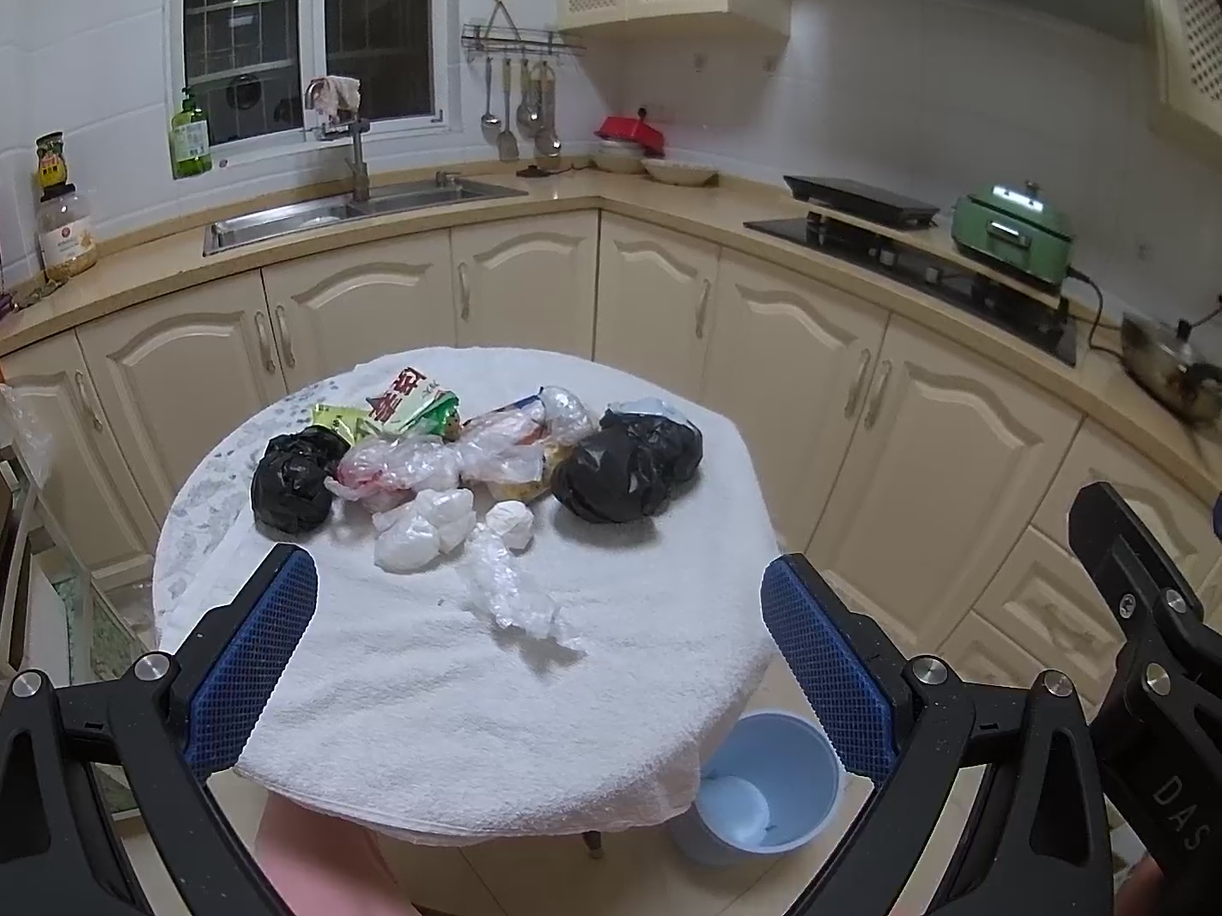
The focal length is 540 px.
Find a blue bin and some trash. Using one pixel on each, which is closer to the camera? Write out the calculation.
Blue bin: pixel (771, 786), depth ≈ 70.6 cm
Trash: pixel (432, 523), depth ≈ 42.4 cm
Compare the depths: 42.4 < 70.6
Answer: trash
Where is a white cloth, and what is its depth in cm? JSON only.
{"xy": [413, 721], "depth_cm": 27.8}
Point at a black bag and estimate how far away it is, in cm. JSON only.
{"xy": [288, 496], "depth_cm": 42.0}
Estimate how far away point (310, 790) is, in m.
0.227
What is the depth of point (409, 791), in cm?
23.6
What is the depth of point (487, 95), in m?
1.573
